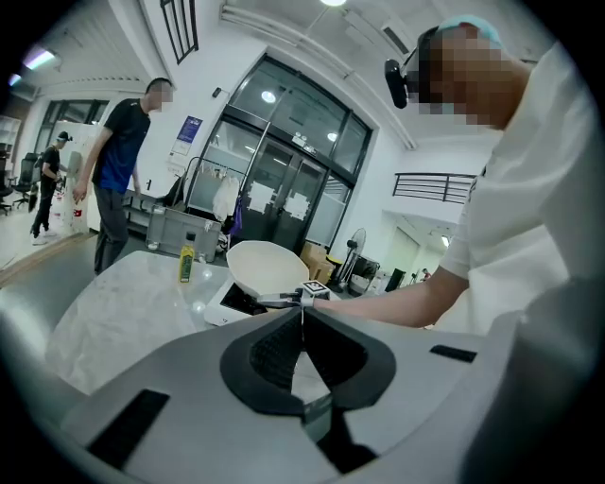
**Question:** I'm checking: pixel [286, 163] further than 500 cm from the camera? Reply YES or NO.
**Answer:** NO

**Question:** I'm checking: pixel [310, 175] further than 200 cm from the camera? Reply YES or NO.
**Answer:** YES

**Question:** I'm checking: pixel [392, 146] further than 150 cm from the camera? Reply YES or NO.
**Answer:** YES

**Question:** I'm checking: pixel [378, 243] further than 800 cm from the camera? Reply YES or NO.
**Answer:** NO

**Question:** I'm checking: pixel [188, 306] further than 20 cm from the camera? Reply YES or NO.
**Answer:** YES

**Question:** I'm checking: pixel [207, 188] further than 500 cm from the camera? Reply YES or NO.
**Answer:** NO

